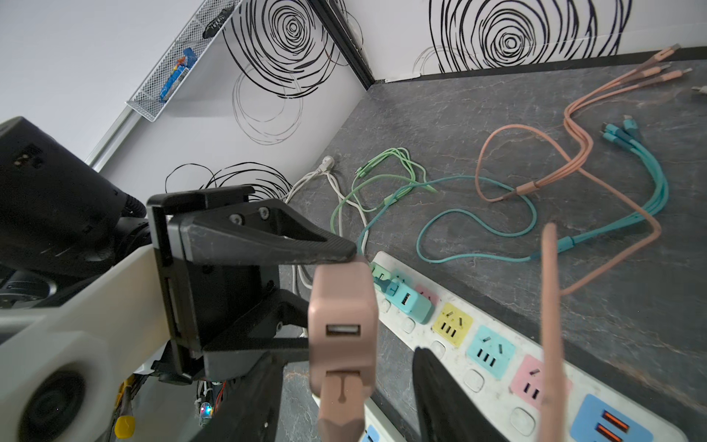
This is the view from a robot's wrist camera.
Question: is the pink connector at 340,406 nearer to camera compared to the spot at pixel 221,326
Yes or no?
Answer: yes

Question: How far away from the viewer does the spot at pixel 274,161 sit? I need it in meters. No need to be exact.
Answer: 0.75 m

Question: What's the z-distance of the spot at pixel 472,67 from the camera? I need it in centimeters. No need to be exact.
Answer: 53 cm

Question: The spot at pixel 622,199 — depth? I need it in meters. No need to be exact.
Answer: 0.26 m

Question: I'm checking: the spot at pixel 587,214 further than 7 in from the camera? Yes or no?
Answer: yes

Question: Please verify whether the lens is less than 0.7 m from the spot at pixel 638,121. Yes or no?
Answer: yes

